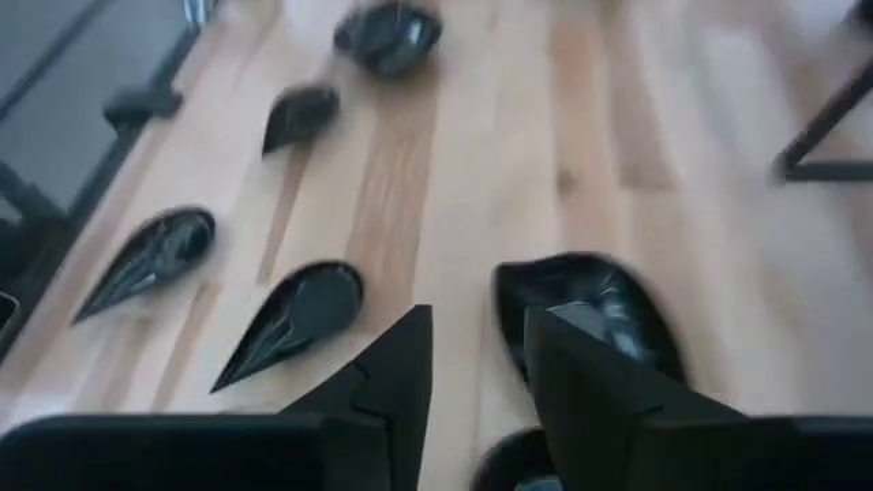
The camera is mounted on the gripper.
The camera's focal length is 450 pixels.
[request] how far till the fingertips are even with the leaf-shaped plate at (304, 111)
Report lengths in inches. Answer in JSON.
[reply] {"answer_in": 10.2}
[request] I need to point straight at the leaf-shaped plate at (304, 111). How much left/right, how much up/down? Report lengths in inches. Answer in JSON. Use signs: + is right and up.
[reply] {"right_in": -4.5, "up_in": 1.4}
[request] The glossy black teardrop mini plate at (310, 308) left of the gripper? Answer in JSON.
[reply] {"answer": true}
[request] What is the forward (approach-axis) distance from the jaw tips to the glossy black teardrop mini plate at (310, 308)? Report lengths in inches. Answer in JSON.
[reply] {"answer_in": 5.0}
